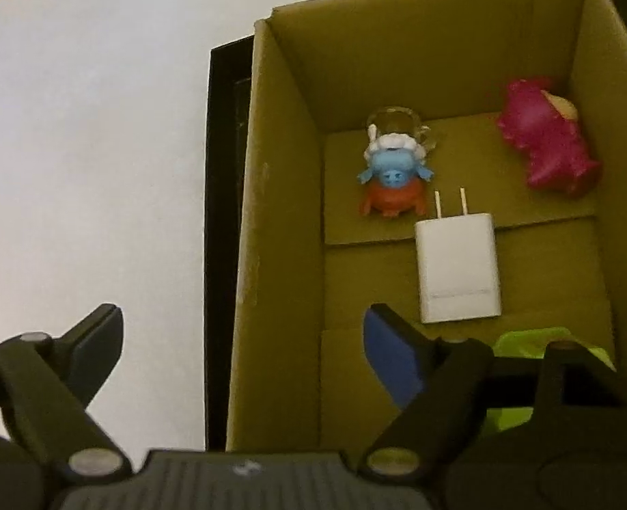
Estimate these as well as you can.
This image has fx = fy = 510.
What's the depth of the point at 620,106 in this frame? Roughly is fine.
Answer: about 16 cm
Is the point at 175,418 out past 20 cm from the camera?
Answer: yes
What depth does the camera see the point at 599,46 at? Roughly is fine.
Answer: about 17 cm
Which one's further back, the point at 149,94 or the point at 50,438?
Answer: the point at 149,94
